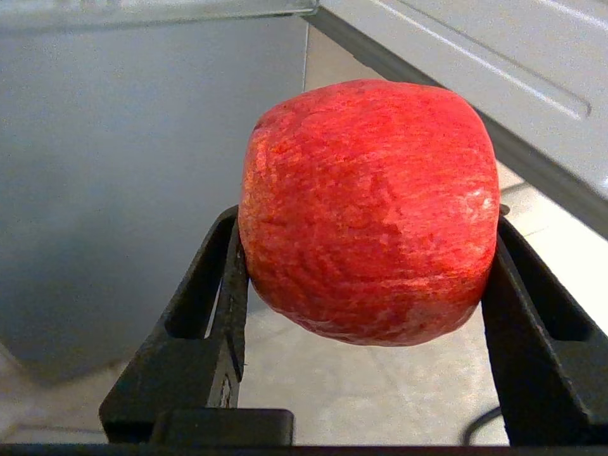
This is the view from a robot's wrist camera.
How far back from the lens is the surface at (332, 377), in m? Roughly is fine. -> About 1.03 metres
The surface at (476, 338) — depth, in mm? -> About 1093 millimetres
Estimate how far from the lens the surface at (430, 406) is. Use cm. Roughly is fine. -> About 98 centimetres
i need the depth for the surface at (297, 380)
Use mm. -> About 1022 millimetres
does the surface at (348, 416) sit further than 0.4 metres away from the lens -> Yes
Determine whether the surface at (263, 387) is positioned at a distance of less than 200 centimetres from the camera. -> Yes
